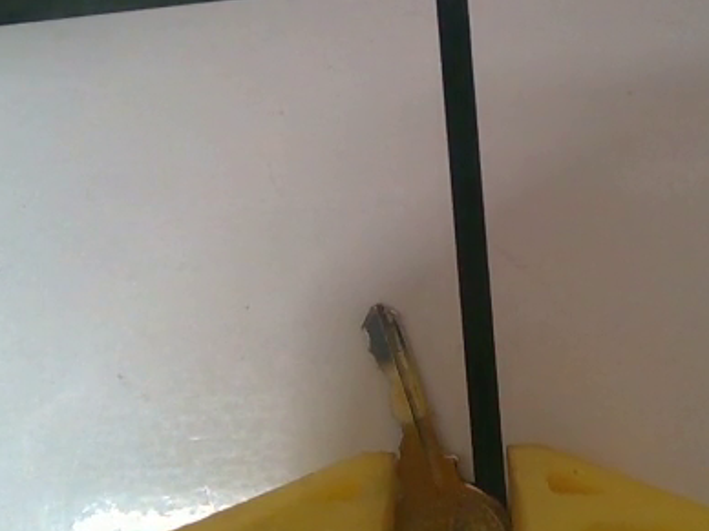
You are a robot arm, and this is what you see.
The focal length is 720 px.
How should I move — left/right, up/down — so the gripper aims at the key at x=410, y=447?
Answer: Left by 0.5 centimeters; up by 0.5 centimeters.
